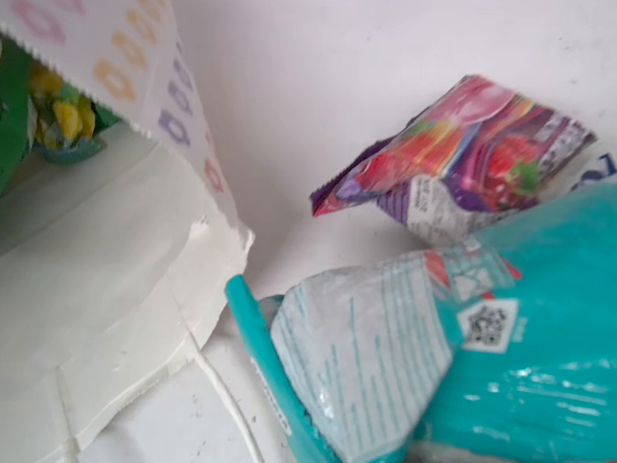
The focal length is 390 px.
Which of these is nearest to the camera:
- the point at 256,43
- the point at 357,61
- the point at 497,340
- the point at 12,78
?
the point at 497,340

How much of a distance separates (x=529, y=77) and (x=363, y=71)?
0.115 m

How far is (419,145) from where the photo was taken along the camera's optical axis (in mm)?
155

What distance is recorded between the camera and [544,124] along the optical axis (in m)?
0.156

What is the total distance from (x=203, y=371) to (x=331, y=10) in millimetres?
279

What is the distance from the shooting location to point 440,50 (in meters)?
0.284

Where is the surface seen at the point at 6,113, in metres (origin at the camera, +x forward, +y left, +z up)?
(0.237, 0.157, 0.057)

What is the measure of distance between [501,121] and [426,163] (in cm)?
3.9

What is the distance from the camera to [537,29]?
0.268m

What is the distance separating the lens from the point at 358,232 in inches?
9.23

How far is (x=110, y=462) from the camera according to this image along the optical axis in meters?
0.215

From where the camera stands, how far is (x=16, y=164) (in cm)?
24.1

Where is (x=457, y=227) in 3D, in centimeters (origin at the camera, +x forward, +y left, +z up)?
(16.9, -6.7, 0.1)

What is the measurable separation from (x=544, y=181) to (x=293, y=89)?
8.27 inches

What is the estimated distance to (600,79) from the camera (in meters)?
0.235

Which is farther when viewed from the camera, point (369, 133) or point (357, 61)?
point (357, 61)

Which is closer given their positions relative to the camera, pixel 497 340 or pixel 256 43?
pixel 497 340

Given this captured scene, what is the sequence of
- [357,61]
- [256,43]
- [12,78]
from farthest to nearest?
[256,43] > [357,61] > [12,78]

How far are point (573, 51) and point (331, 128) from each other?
169 millimetres

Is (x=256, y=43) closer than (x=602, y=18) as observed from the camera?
No

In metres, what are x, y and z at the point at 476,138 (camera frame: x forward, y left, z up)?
(0.150, -0.067, 0.034)

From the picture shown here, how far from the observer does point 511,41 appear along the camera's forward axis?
0.885ft

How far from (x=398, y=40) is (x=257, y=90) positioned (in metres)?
0.112
